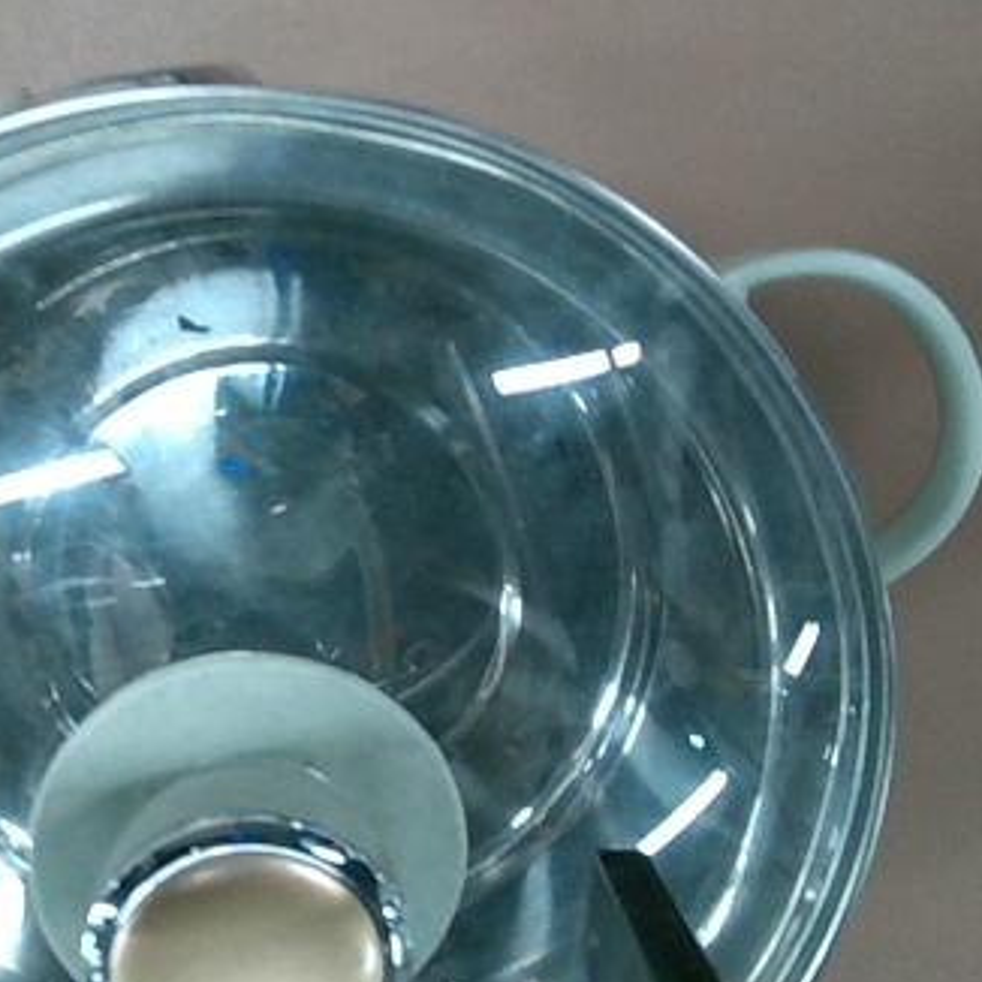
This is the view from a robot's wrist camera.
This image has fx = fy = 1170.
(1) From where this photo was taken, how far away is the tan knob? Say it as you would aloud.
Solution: six inches
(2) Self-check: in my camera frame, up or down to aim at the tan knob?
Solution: down
